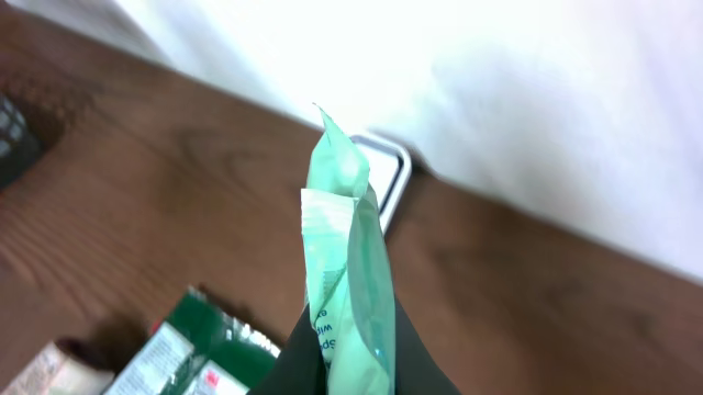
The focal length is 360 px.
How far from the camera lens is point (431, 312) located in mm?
398

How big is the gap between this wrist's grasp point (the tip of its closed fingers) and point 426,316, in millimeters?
329

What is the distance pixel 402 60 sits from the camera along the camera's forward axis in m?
0.362

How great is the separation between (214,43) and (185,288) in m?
0.324

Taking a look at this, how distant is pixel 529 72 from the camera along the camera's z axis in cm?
30.8

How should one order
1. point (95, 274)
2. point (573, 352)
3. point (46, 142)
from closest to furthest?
point (573, 352), point (95, 274), point (46, 142)

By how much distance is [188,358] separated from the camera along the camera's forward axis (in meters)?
0.348

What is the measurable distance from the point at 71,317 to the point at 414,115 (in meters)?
0.449

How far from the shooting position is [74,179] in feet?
1.571

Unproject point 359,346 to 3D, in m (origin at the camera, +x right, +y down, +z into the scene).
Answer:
(0.002, 0.028, 0.066)

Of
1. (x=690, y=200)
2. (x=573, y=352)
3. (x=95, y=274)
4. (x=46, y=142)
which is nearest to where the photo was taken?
(x=690, y=200)

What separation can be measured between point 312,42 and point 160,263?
0.315 meters

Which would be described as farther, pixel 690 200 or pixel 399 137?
pixel 399 137

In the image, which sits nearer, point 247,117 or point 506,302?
point 506,302

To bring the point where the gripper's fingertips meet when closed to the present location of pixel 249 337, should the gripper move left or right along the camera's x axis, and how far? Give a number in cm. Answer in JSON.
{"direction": "left", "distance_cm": 10.1}

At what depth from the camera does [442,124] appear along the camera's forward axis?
16.05 inches

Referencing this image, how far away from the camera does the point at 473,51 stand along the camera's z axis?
316 mm

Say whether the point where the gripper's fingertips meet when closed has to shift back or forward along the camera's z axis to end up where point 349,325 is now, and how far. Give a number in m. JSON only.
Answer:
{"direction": "back", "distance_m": 0.027}

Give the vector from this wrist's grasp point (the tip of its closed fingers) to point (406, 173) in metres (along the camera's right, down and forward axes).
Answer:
(0.064, -0.058, 0.291)

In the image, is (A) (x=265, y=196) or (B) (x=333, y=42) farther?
(A) (x=265, y=196)

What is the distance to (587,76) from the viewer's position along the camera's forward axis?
287 millimetres

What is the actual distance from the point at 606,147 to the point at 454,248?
0.619 feet

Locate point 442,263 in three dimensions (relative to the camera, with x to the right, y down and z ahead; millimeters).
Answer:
(112, 81, 425)

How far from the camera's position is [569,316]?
0.396 m

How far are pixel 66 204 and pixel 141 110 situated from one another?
171 millimetres

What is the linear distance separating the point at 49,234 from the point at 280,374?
527mm

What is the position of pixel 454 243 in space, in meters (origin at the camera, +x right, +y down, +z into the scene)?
(0.130, 0.058, 0.438)
